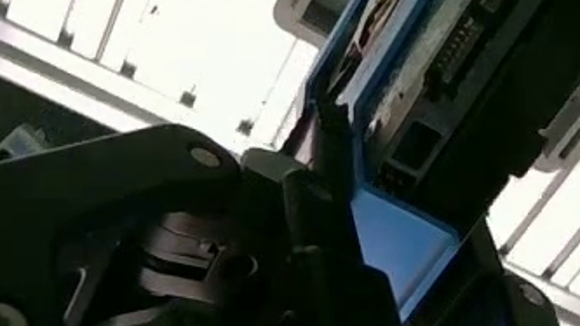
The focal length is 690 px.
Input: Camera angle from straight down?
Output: 24°
